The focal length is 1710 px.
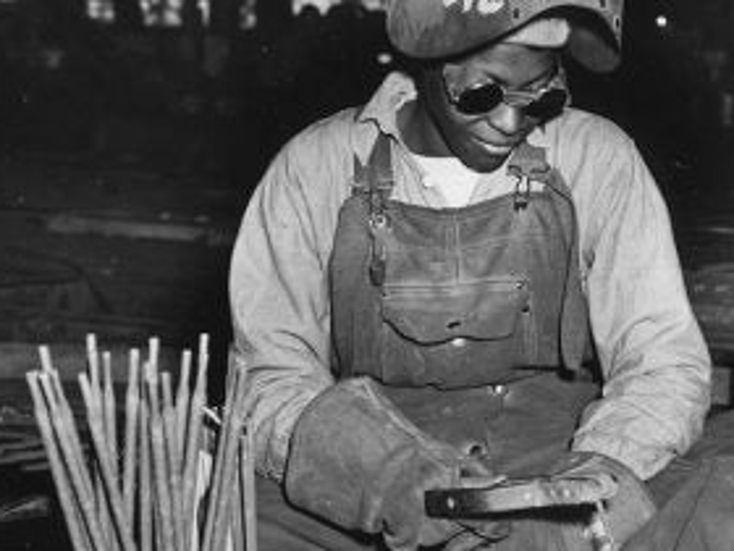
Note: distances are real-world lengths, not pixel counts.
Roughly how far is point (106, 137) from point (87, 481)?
18.4m

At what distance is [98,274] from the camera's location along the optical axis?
9479mm

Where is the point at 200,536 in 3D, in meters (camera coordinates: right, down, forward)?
(-0.21, 0.33, 2.14)

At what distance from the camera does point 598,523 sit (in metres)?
2.51

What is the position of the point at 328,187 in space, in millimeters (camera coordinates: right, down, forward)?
(-65, -153, 3024)

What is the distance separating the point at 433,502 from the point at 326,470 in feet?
0.96

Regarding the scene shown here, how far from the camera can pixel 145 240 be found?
11.1 metres

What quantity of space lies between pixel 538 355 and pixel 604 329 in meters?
0.13

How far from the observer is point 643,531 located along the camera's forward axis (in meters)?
2.63

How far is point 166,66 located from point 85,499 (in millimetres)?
19304

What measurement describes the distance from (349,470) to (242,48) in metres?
18.0

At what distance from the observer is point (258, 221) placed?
3018mm

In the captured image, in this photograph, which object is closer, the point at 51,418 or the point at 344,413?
the point at 51,418

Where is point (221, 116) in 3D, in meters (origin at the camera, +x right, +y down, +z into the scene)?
(-1.62, -1.77, 19.56)

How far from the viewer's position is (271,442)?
9.22 ft

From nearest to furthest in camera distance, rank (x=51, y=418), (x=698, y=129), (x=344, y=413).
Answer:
(x=51, y=418)
(x=344, y=413)
(x=698, y=129)

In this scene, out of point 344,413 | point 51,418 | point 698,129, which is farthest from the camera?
point 698,129

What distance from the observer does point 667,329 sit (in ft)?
9.77

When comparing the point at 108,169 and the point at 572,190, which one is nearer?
the point at 572,190

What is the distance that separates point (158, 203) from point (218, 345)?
304 inches

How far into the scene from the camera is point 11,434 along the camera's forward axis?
5.56 metres

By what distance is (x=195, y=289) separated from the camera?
9.08 meters
